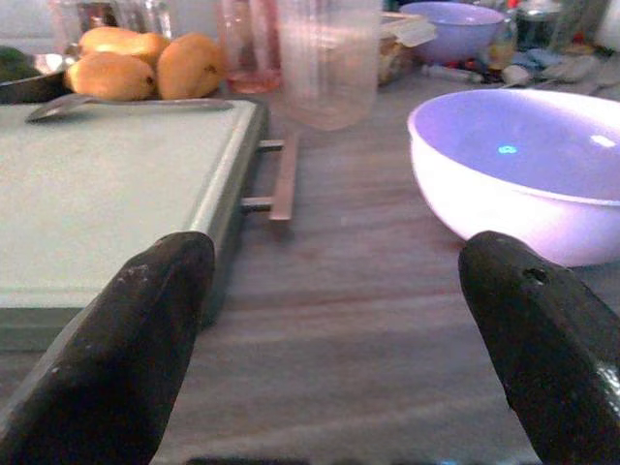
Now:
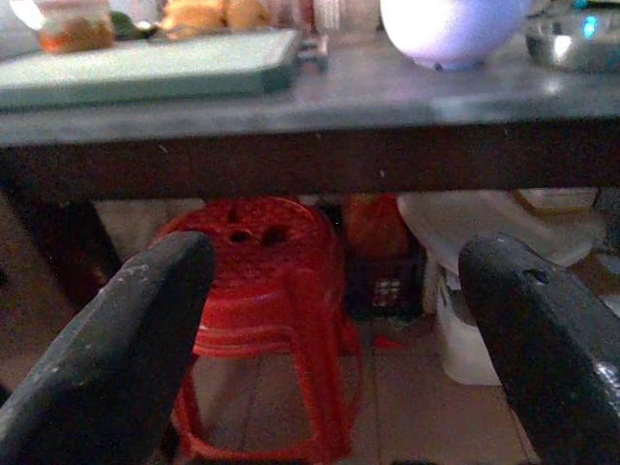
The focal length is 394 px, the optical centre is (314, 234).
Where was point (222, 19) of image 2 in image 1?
[149, 79]
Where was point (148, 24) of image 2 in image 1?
[59, 60]
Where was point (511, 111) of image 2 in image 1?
out of view
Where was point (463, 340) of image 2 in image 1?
hidden
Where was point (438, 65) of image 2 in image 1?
hidden
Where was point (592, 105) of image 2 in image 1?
out of view
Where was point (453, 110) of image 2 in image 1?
out of view
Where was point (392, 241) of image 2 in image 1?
hidden
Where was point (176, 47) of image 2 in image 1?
[56, 153]
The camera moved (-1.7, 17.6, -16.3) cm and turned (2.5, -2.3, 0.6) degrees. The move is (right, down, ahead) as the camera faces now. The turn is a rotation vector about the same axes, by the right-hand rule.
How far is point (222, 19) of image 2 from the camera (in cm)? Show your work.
Match in image 1: (149, 79)
Lens distortion: small
Without the rotation = (149, 79) rotated by (-2.5, 2.3, -0.6) degrees = (168, 102)
Disparity in y = 102 - 19 = 83 px
Pixels from centre = 102 - 234 = -132 px
Depth = (focal length * move down - pixels from centre * move ahead) / disparity = (394 * 17.6 - (-132) * (-16.3)) / 83 = (6934.4 - 2151.6) / 83 = 4782.8 / 83 = 57.6 cm
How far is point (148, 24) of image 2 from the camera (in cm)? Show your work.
Match in image 1: (59, 60)
Lens distortion: small
Without the rotation = (59, 60) rotated by (-2.5, 2.3, -0.6) degrees = (83, 87)
Disparity in x = 83 - 148 = -65 px
Pixels from centre = 83 - 314 = -231 px
Depth = (focal length * move right - pixels from centre * move ahead) / disparity = (394 * (-1.7) - (-231) * (-16.3)) / (-65) = (-669.8 - 3765.3) / (-65) = -4435.1 / (-65) = 68.2 cm
